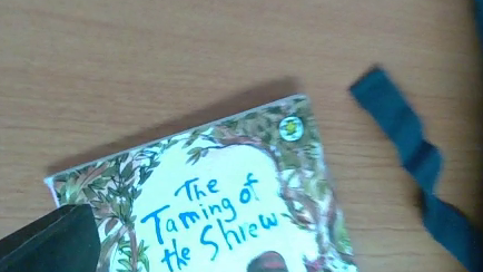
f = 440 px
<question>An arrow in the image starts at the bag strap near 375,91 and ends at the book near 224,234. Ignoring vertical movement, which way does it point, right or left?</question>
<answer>left</answer>
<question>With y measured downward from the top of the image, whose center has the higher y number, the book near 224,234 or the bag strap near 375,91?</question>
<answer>the book</answer>
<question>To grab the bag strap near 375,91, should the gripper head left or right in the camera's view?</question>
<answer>right</answer>
